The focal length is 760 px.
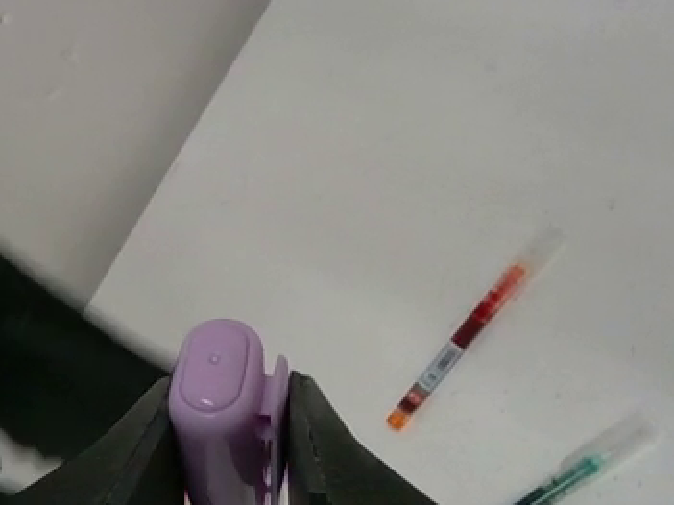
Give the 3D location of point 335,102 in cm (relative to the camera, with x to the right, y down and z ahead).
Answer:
(-0.3, -10.8, 56.1)

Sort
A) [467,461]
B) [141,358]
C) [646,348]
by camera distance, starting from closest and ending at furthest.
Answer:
[141,358] → [646,348] → [467,461]

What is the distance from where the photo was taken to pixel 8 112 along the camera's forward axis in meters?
0.584

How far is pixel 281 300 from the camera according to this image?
20.25 inches

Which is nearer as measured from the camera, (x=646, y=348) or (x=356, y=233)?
(x=646, y=348)

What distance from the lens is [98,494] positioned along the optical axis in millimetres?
84

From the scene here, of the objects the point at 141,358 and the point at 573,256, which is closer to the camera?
the point at 141,358

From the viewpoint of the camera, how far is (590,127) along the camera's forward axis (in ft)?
1.417

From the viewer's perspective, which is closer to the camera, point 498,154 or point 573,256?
point 573,256

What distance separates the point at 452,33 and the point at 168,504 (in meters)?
0.457

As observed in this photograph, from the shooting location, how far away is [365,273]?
0.481m

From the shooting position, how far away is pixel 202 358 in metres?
0.121

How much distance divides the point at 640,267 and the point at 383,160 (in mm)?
186

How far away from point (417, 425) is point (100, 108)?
1.279ft

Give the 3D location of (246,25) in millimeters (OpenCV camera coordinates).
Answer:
(-82, -204, 691)

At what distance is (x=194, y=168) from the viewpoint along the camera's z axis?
631 millimetres

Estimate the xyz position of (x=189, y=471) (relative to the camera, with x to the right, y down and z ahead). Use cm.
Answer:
(-2.5, 3.6, 12.3)

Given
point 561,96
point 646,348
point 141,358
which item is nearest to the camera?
point 141,358

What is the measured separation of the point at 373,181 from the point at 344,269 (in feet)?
0.206

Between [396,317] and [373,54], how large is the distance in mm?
208

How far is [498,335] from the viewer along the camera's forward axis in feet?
1.356

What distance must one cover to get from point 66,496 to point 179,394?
35 mm

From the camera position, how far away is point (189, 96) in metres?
0.680
